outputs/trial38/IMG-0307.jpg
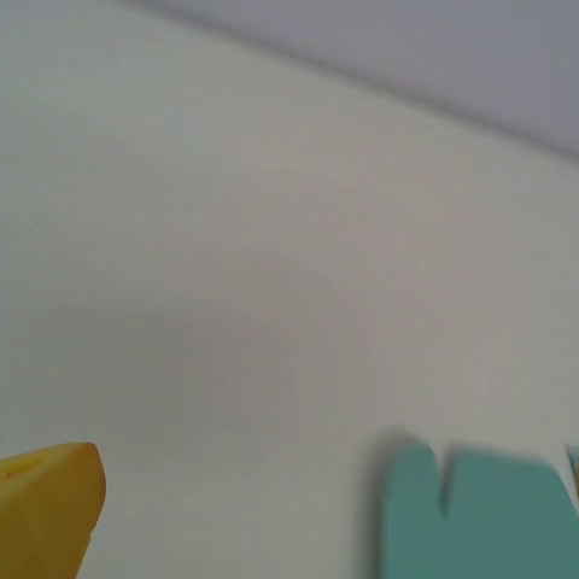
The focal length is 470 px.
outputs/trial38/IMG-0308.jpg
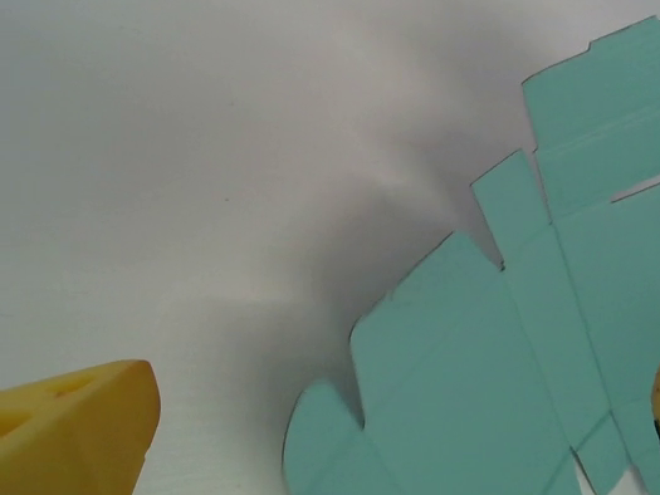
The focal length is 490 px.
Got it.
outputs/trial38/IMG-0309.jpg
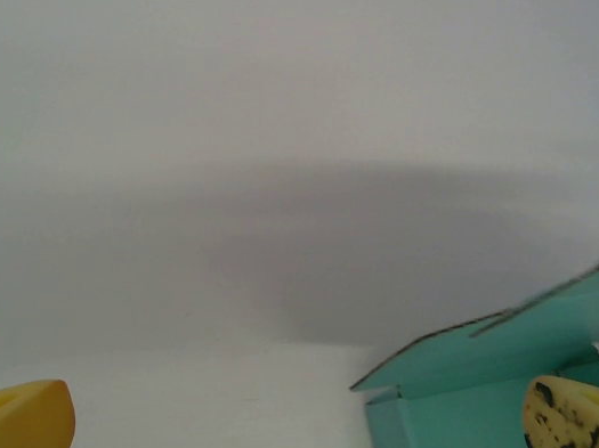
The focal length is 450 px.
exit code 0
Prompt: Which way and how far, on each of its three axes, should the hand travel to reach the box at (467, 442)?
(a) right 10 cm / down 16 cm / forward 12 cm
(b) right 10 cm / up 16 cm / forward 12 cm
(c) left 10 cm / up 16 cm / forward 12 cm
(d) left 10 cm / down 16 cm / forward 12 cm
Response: a

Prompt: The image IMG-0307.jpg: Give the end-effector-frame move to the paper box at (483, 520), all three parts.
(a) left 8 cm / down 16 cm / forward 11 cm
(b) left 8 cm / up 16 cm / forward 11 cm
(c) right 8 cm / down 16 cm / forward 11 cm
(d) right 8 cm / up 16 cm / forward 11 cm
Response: c

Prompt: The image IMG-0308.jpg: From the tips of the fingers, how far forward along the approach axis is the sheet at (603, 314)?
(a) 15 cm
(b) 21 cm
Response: a

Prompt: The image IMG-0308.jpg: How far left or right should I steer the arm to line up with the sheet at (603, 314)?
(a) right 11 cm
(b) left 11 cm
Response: a

